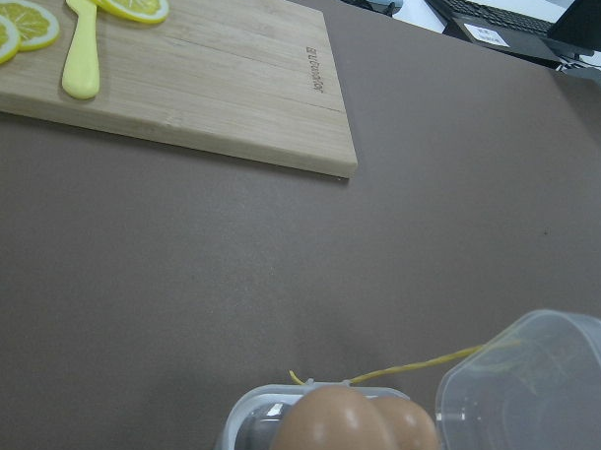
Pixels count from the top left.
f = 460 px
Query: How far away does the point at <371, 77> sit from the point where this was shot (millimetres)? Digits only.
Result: 484
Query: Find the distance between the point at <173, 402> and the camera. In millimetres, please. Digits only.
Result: 223
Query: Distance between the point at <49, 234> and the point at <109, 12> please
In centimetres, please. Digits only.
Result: 20.4
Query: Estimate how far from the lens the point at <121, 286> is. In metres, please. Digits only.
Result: 0.249
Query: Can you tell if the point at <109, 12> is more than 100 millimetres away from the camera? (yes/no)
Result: Yes.
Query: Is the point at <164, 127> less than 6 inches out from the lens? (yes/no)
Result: No.
